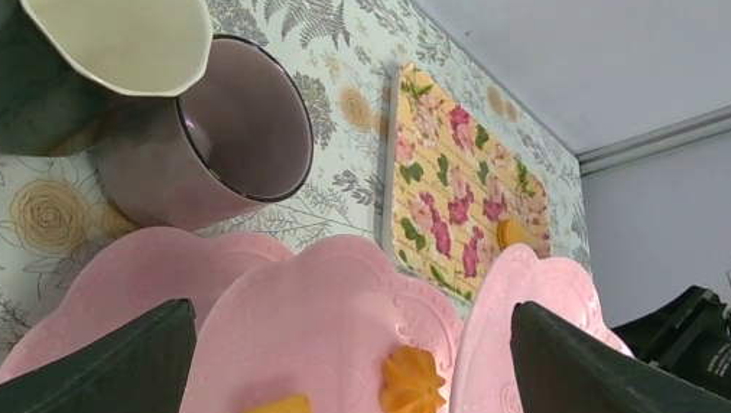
camera range to point (149, 200) (centimetres): 32.0
point (559, 54) distance from viewpoint (centimetres): 78.2
point (191, 332) depth from viewpoint (centimetres): 14.5
camera-to-point (504, 90) distance (centimetres): 81.2
